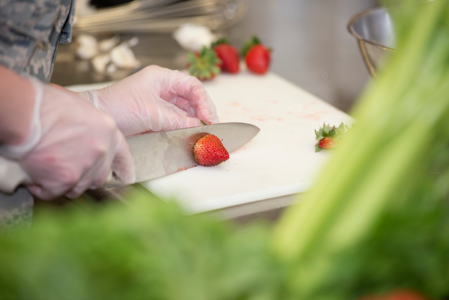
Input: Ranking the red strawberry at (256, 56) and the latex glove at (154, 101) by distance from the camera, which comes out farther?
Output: red strawberry
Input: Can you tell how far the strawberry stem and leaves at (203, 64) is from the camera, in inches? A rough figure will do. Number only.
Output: 44
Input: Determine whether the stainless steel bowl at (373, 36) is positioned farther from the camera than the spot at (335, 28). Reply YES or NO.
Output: NO
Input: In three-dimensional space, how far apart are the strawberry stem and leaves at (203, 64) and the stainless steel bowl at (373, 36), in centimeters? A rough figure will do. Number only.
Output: 24
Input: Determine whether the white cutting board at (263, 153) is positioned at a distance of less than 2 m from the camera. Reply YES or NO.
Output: YES
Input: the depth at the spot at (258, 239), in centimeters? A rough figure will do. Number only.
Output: 57
